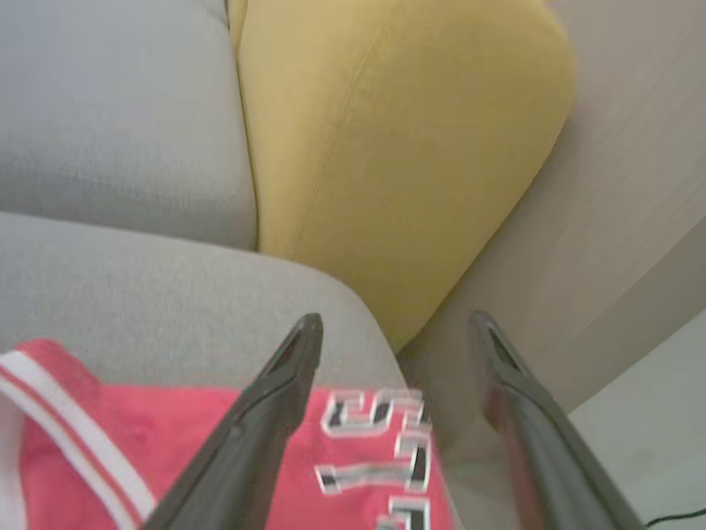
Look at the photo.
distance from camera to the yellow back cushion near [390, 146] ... 38.7 centimetres.
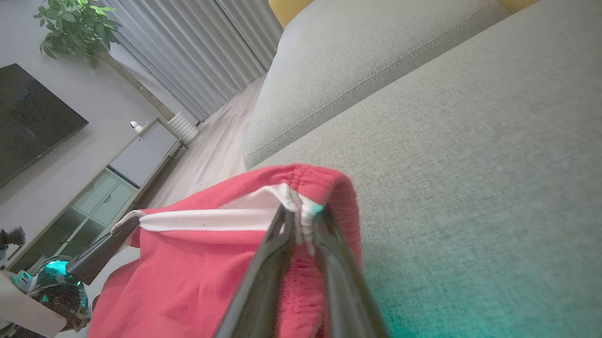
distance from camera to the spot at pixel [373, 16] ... 51.4 centimetres.
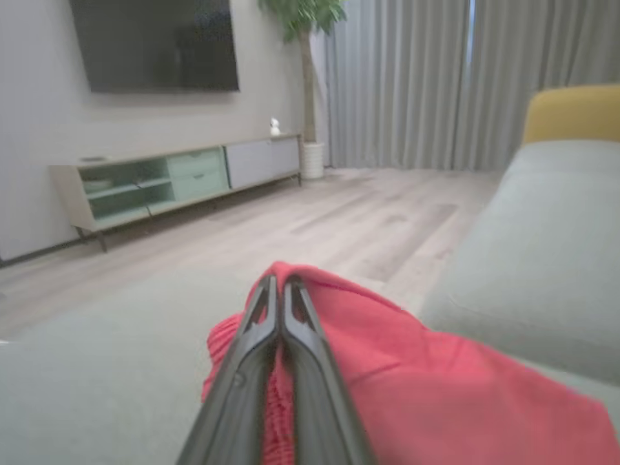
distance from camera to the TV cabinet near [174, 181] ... 203.0 centimetres.
